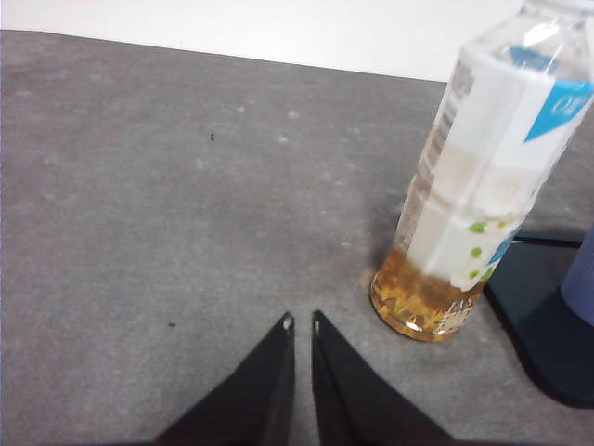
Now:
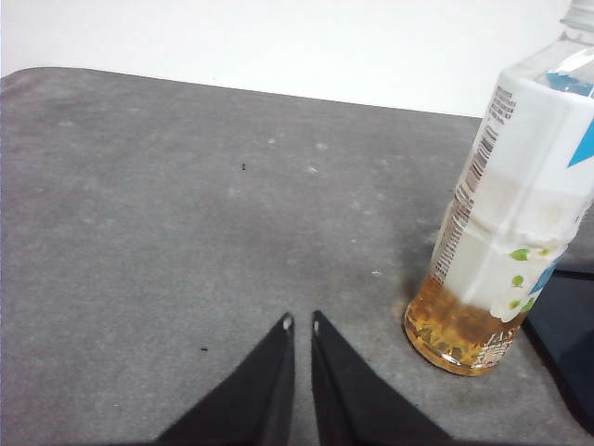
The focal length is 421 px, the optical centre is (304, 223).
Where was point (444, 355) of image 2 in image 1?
[407, 323]
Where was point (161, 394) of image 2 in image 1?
[129, 371]
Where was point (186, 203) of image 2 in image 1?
[152, 177]
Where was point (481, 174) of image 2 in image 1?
[441, 150]
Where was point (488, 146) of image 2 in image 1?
[448, 122]
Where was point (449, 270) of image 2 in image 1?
[412, 242]
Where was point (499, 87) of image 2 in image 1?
[460, 62]
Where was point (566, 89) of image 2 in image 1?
[522, 66]
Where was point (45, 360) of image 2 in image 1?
[9, 341]
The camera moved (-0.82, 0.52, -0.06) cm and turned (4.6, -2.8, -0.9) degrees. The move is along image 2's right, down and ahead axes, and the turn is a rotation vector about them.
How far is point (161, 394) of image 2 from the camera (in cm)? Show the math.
In image 1: (129, 371)
Lens distortion: small
Corrected for the turn = (129, 371) rotated by (-4.6, 2.8, 0.9) degrees = (145, 404)
Disparity in x = 145 - 161 = -16 px
Pixels from centre = 145 - 304 = -159 px
Depth = (focal length × move right - pixels from centre × move ahead) / disparity = (421 × (-0.82) - (-159) × (-0.06)) / (-16) = (-345.22 - 9.54) / (-16) = -354.76 / (-16) = 22.2 cm
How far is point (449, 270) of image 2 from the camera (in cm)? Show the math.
In image 1: (412, 242)
Lens distortion: small
Corrected for the turn = (412, 242) rotated by (-4.6, 2.8, 0.9) degrees = (435, 278)
Disparity in x = 435 - 449 = -14 px
Pixels from centre = 435 - 304 = 131 px
Depth = (focal length × move right - pixels from centre × move ahead) / disparity = (421 × (-0.82) - 131 × (-0.06)) / (-14) = (-345.22 - (-7.86)) / (-14) = -337.36 / (-14) = 24.1 cm
